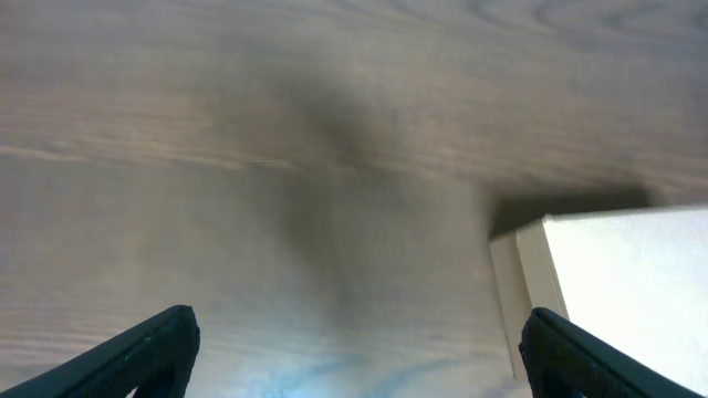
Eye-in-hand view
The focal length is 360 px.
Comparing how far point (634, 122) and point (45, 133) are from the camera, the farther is point (634, 122).
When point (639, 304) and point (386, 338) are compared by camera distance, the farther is point (386, 338).
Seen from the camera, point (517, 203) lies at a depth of 40 cm.
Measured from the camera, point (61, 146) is 37 cm away.
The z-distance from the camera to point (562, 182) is 41 cm.
